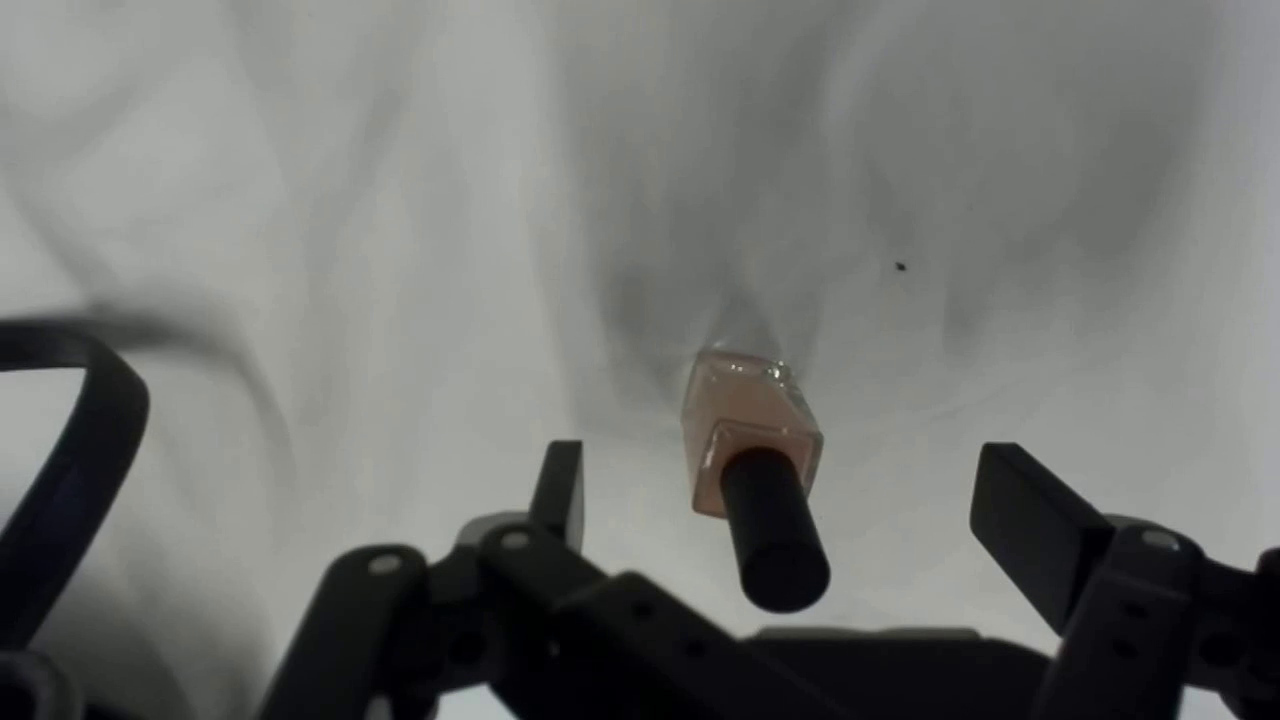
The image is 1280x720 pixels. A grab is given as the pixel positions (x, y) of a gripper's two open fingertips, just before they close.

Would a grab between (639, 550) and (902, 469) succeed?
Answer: Yes

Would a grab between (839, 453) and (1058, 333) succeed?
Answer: No

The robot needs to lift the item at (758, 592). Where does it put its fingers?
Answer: [[662, 537], [849, 419]]

